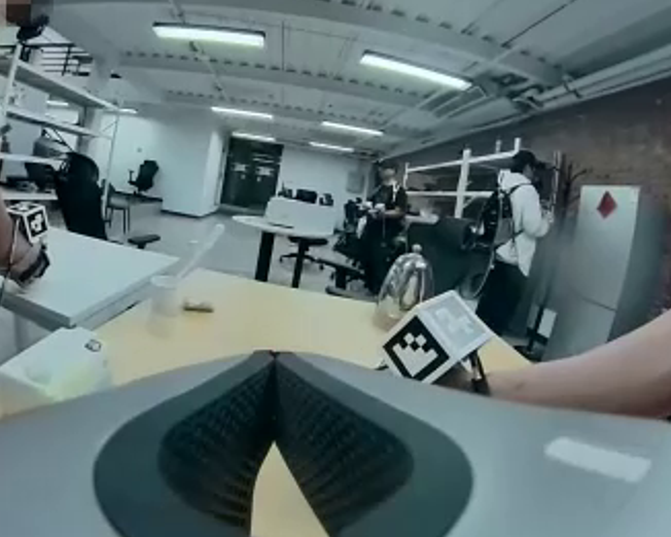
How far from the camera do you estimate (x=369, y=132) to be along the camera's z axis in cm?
477.9

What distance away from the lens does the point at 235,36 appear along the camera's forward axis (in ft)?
7.403

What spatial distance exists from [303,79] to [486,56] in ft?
8.207

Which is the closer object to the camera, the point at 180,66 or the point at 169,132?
the point at 180,66

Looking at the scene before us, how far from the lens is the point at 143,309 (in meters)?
0.630

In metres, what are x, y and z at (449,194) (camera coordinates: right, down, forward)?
(1.553, -0.945, 4.095)

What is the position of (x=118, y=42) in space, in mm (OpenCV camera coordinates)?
(-2895, -3045, 2834)

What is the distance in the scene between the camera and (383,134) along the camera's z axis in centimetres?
484.3

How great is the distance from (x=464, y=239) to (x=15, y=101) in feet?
11.503

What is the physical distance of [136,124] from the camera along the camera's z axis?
165.77 inches

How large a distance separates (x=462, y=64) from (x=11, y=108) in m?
4.604

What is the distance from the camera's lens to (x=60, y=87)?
203.6cm

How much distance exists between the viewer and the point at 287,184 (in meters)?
5.304

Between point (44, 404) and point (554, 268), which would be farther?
point (554, 268)

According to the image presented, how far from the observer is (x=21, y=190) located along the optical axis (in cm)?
206.2

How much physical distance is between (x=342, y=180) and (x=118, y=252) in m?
4.867

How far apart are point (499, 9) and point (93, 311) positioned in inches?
126.97

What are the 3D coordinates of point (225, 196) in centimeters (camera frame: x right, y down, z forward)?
(-195.8, -126.8, 520.6)

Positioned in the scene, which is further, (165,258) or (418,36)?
(418,36)

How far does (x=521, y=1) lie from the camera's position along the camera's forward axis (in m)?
1.776

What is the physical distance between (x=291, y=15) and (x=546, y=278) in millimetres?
3379

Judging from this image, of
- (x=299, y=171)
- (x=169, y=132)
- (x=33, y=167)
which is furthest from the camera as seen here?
(x=299, y=171)

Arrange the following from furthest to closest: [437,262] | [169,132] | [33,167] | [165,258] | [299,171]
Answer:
1. [299,171]
2. [169,132]
3. [33,167]
4. [437,262]
5. [165,258]
